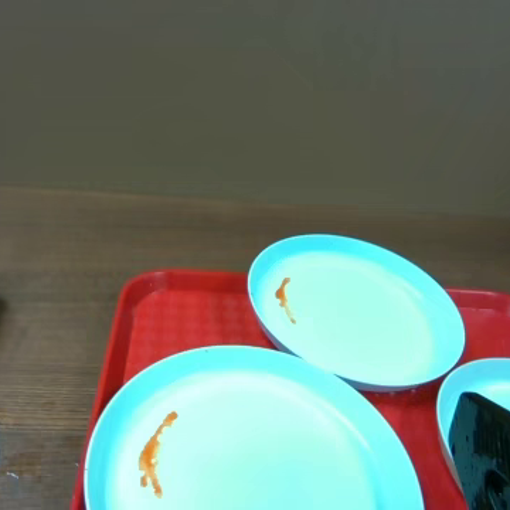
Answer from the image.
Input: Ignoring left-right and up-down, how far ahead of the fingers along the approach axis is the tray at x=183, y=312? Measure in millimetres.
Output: 267 millimetres
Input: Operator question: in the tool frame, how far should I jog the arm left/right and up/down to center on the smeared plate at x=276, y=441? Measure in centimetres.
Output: 3.4 centimetres to the right and 16.1 centimetres down
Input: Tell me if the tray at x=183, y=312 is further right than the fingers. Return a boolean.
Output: False
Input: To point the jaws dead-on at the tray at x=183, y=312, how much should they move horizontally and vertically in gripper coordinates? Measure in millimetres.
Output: 35 millimetres to the left and 147 millimetres down
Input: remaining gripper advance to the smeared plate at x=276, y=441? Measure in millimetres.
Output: 139 millimetres
